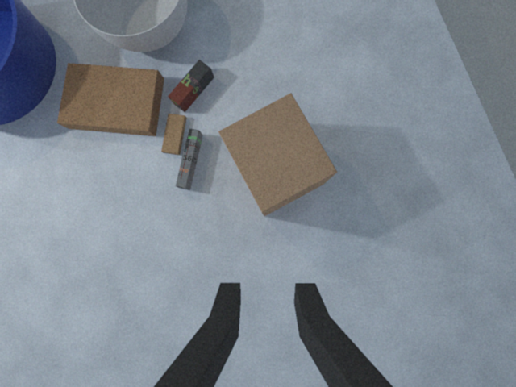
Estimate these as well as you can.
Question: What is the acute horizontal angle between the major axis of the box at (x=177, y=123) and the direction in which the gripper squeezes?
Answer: 82°

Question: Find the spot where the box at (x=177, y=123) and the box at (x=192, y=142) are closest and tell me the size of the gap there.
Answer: 1.0 cm

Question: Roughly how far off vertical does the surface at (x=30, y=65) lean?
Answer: 8°

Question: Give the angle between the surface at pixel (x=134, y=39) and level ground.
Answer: 88°

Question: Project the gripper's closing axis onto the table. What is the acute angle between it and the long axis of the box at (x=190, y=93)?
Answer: 52°

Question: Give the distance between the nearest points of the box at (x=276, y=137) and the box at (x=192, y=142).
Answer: 4.0 cm

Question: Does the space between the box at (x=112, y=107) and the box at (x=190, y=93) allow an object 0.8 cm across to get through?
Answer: yes

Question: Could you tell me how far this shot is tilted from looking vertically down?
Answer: 7°

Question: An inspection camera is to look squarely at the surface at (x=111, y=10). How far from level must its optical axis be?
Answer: 36°

